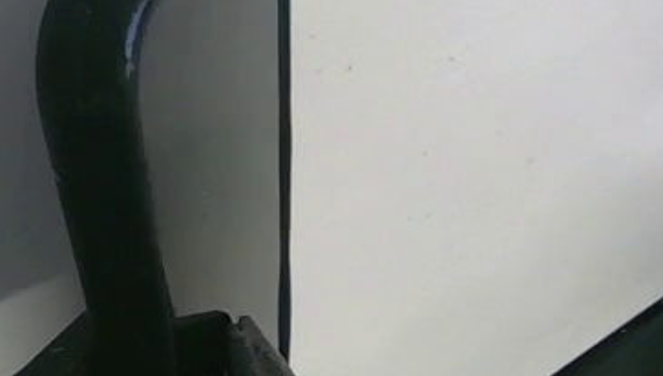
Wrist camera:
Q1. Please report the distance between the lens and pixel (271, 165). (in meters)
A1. 0.165 meters

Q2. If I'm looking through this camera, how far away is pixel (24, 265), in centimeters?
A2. 14.8 centimeters

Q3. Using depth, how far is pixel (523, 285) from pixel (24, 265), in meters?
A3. 0.202 meters

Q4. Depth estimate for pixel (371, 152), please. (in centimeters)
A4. 20.5 centimeters

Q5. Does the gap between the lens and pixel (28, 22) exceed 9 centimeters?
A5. Yes

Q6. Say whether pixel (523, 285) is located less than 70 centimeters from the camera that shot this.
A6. Yes

